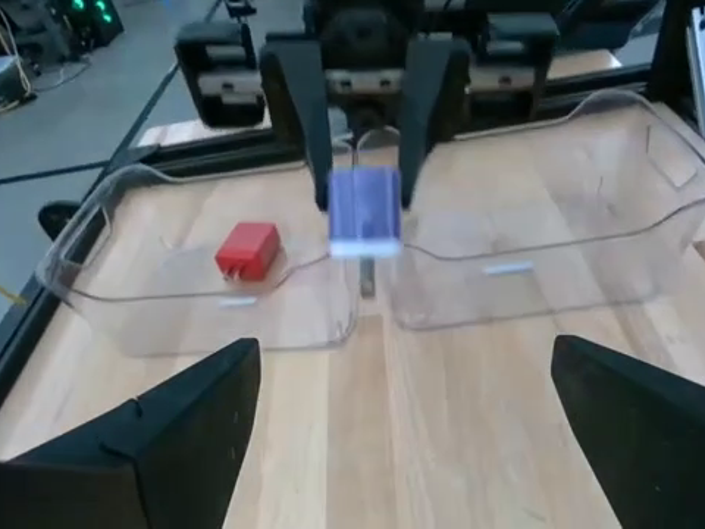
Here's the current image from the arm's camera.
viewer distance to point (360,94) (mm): 248
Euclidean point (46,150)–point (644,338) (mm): 3464
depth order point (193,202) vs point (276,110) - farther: point (193,202)
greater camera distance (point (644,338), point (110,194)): point (110,194)
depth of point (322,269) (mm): 478
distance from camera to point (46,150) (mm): 2978
